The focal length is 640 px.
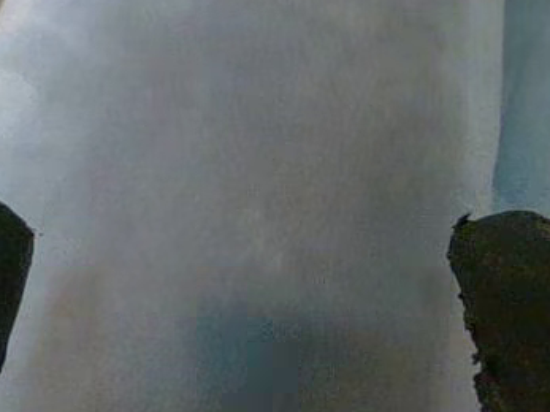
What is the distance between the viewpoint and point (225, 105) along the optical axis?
0.519ft

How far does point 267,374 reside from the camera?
0.125 meters

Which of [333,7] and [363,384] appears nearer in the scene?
[363,384]

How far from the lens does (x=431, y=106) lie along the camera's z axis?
17.2 centimetres

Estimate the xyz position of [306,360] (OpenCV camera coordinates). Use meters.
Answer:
(0.006, 0.030, 0.129)

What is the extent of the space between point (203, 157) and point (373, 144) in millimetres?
42

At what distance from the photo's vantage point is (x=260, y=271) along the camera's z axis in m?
0.140

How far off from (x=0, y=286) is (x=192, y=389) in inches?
1.94

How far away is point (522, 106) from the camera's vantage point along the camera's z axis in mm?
247

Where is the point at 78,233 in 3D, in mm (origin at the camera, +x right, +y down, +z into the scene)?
(-44, 6, 142)

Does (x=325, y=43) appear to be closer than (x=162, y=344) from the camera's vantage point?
No

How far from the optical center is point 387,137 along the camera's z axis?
164mm

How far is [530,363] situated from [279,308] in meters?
0.060

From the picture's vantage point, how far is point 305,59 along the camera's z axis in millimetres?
166

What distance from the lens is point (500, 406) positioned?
0.089 meters

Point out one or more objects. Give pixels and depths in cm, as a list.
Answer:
- pillow [260, 159]: 15.4 cm

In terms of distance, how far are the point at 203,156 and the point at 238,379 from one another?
54 mm
